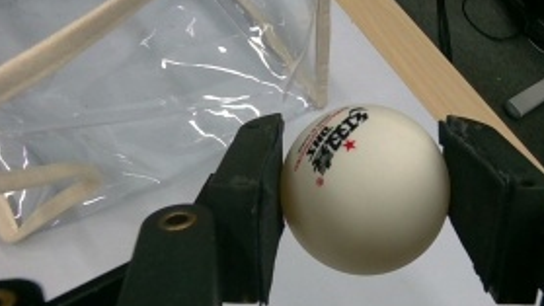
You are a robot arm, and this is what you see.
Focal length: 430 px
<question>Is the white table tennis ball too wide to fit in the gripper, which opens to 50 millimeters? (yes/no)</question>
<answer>No</answer>
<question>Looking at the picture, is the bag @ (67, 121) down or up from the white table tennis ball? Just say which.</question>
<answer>up</answer>
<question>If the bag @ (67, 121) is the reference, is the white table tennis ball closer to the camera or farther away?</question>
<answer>closer</answer>
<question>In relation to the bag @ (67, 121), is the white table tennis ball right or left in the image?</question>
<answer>right</answer>
